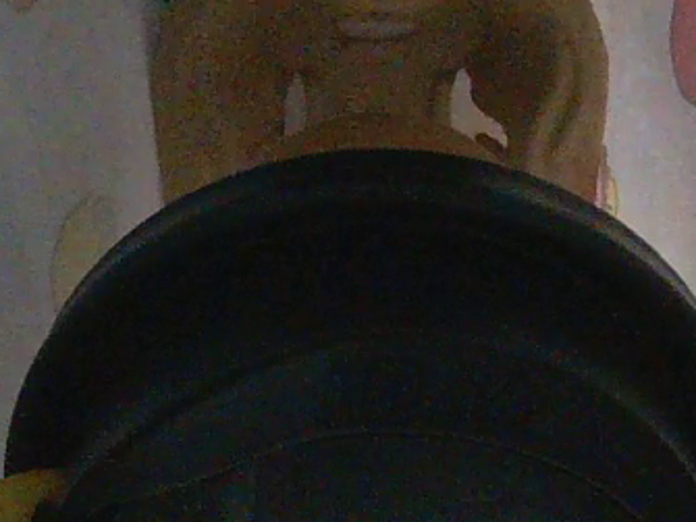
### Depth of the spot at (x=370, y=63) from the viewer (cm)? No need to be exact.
21 centimetres

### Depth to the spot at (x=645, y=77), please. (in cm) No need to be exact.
16 centimetres

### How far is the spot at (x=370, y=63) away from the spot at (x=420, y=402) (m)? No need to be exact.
0.16 metres

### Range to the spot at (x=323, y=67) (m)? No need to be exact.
0.21 metres

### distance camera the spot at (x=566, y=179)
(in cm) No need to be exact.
20 centimetres

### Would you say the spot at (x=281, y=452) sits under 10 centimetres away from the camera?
yes

